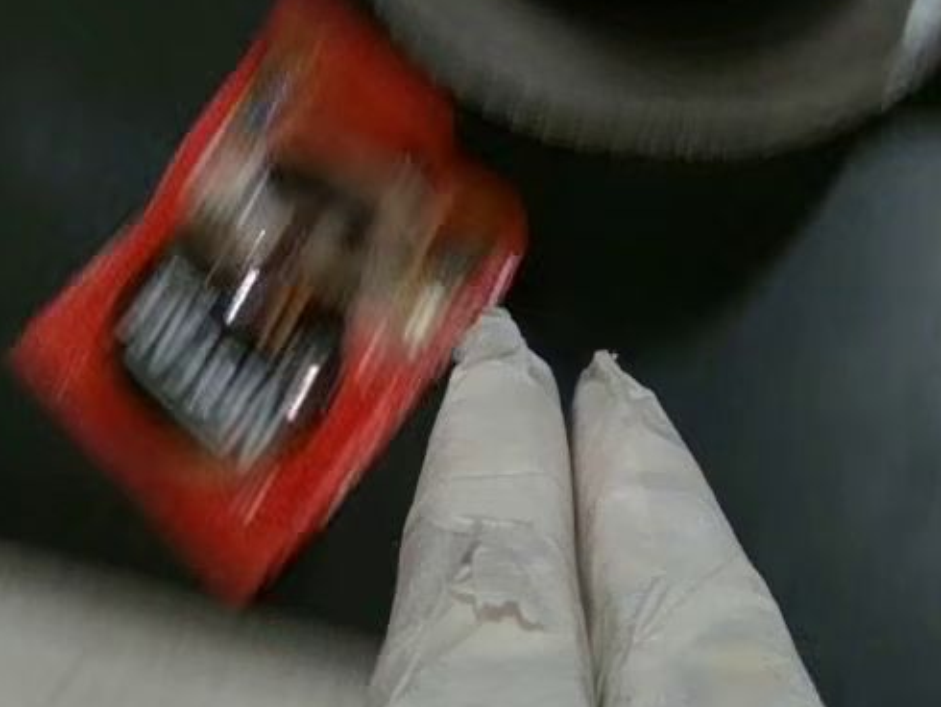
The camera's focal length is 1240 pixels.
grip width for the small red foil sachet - 79 mm.
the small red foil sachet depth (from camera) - 196 mm.
